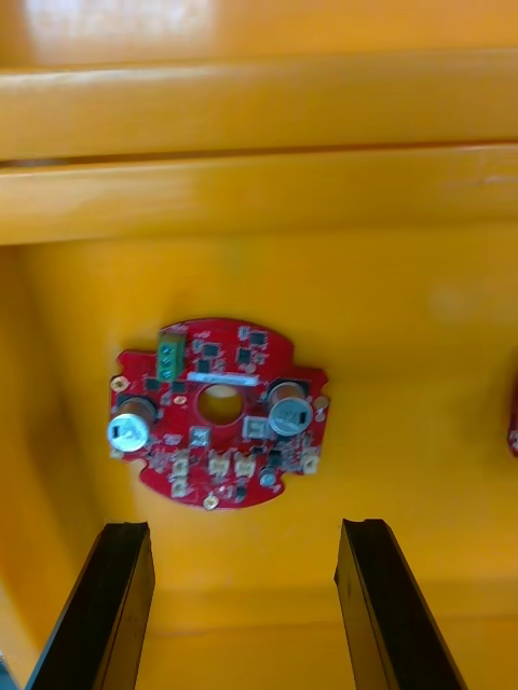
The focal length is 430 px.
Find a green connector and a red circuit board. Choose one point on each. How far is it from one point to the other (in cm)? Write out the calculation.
Green connector: at (169, 358), depth: about 15.9 cm
Red circuit board: at (253, 360), depth: about 17.3 cm
Difference across the image: about 3.1 cm
Depth difference = 17.3 - 15.9 = 1.4 cm
Straight-line distance = sqrt(difference across the image^2 + depth difference^2) = sqrt(3.1^2 + 1.4^2) = 3.4 cm
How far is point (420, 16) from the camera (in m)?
0.123
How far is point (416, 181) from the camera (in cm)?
8.4
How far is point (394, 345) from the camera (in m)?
0.174
